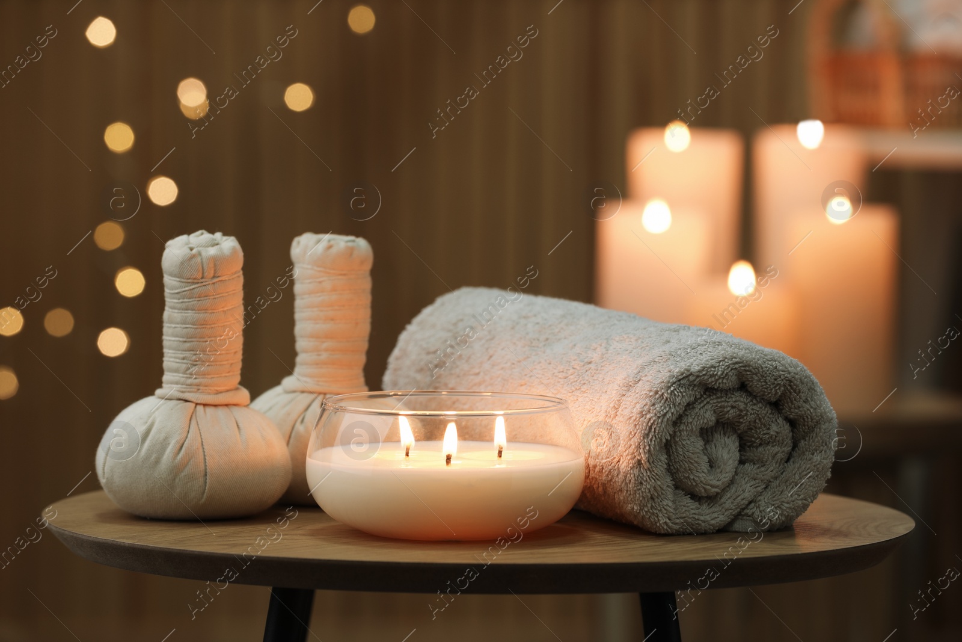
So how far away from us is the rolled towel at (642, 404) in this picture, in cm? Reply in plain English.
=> Roughly 77.4 centimetres from the viewpoint.
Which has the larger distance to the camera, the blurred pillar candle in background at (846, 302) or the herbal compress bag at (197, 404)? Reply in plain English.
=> The blurred pillar candle in background is further.
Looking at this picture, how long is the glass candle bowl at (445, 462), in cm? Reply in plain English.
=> close to 14.3 centimetres
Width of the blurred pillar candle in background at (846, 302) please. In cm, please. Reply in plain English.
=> 8.0 centimetres, roughly.
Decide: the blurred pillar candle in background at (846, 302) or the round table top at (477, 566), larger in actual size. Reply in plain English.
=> bigger is the round table top
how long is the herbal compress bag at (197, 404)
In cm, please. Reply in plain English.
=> Estimated 15.7 centimetres.
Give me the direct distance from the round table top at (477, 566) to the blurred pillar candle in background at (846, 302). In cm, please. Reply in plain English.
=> About 61.9 centimetres apart.
